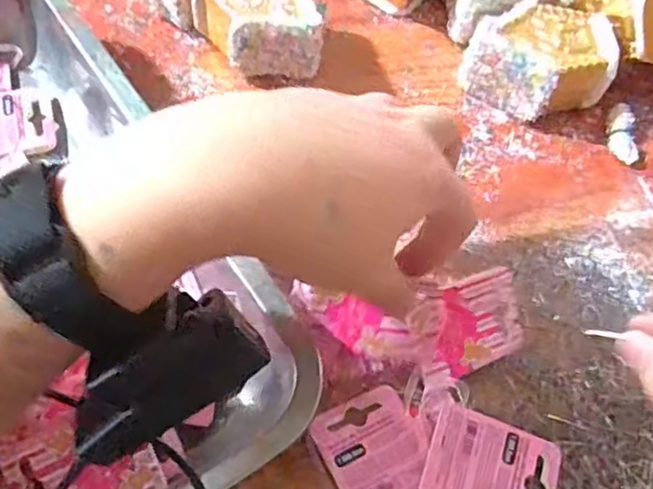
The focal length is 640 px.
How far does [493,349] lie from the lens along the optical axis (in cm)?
32.5

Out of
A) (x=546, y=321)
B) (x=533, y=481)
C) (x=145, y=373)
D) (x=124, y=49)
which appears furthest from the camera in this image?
(x=124, y=49)

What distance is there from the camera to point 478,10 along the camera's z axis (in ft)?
1.376

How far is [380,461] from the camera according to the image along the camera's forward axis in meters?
0.296

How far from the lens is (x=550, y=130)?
418mm

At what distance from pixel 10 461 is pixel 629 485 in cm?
27.7

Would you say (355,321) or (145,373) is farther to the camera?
(355,321)

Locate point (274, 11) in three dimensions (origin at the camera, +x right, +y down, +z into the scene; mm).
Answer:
(-32, -141, 386)

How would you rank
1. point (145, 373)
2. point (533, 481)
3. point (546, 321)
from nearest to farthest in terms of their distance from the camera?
point (145, 373) → point (533, 481) → point (546, 321)

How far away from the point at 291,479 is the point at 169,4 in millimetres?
307

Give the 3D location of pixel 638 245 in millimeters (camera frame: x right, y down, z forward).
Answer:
(179, 1, 378)

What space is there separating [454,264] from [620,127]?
0.148 meters

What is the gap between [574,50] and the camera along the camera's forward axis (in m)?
0.394

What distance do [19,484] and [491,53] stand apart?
1.124 feet

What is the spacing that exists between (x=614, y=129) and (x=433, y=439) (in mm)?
236

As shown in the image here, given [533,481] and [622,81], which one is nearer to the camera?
[533,481]

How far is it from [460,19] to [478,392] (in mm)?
246

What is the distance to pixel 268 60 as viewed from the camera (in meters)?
0.404

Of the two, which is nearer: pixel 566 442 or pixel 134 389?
pixel 134 389

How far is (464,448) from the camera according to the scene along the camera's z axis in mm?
301

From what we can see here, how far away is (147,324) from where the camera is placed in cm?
21.0

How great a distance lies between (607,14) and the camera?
409mm

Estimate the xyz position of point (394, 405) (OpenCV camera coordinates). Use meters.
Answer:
(0.033, 0.078, 0.310)
